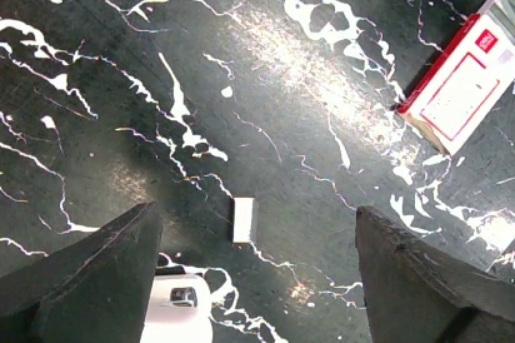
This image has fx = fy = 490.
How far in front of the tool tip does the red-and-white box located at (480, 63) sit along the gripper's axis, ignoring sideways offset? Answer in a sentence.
Along where the gripper points, the separation between its tips and the red-and-white box is 12.5 cm.
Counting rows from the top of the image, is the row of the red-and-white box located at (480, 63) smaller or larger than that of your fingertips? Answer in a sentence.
The row number is smaller for the red-and-white box located at (480, 63).
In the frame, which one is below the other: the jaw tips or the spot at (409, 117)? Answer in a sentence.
The jaw tips appear below the spot at (409, 117) in the frame.
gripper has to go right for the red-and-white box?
Yes.
